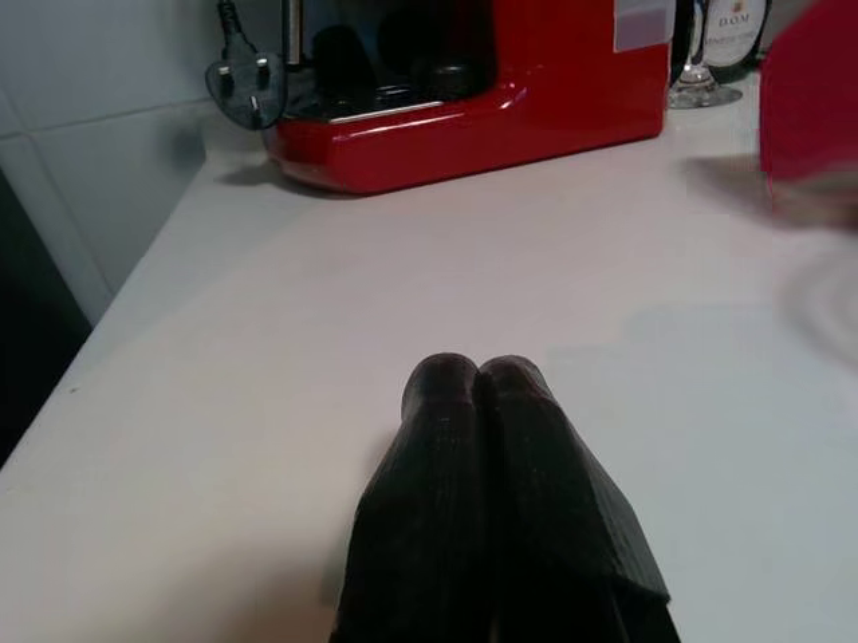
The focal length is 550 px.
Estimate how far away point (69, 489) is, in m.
0.140
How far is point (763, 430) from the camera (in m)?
0.125
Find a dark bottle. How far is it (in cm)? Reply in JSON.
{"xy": [738, 20], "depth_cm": 40.8}
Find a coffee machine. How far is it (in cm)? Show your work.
Location: (472, 86)
Edge pixels: (215, 97), (665, 97)
Apparent size = 665 − 215 = 450 px
Actual size ≈ 26.8 cm
Distance from the camera = focal length × actual size / apparent size = 550 × 26.8 / 450 = 32.8 cm
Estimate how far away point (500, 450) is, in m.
0.070
